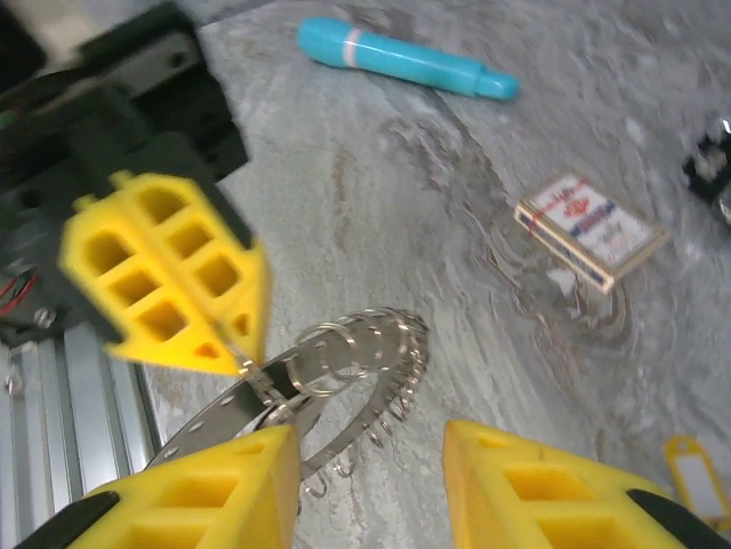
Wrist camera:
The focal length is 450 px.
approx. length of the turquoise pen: 23.3 cm.
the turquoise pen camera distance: 45.5 cm.
